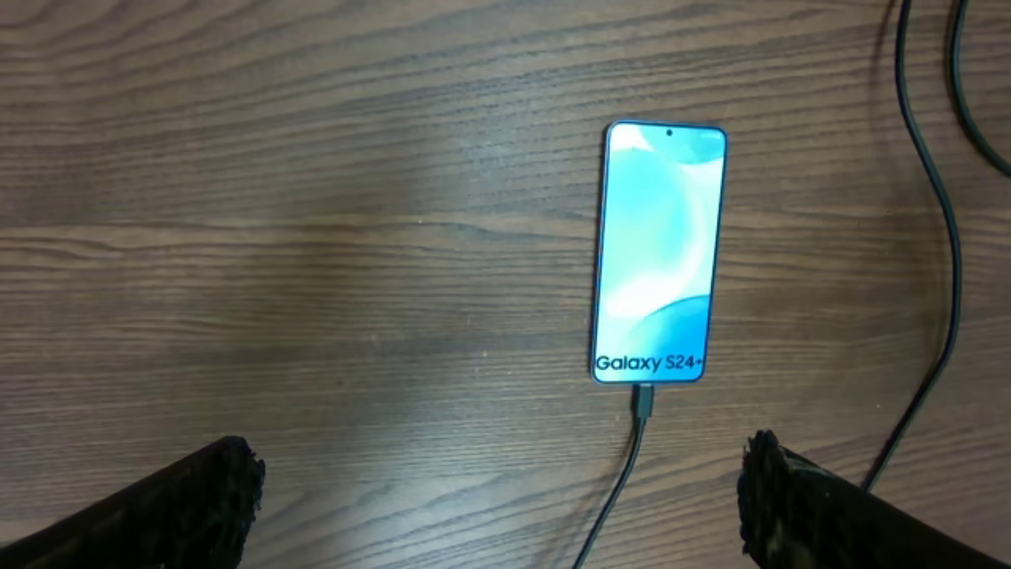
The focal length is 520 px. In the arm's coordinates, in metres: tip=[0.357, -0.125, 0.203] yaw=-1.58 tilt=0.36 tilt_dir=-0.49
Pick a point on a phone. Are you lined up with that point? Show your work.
Phone: at (665, 158)
Spot straight below the gripper: (443, 291)
Offset right in the image ≈ 0.129 m
Offset up in the image ≈ 0.078 m
Image right, in the arm's axes = (cos(yaw), sin(yaw)) = (cos(-1.58), sin(-1.58)) = (-0.009, -1.000)
Image up, in the arm's axes = (-sin(yaw), cos(yaw)) = (1.000, -0.009)
Move = offset right × image right + offset up × image up = 0.129 × (-0.009, -1.000) + 0.078 × (1.000, -0.009) = (0.077, -0.130) m
Target = tip + move = (0.357, -0.125) + (0.077, -0.130) = (0.434, -0.255) m
Length of the move = √(0.077² + (-0.130)²) = 0.151 m
Lined up (within 0.02 m)? 0.151 ≥ 0.02, so no
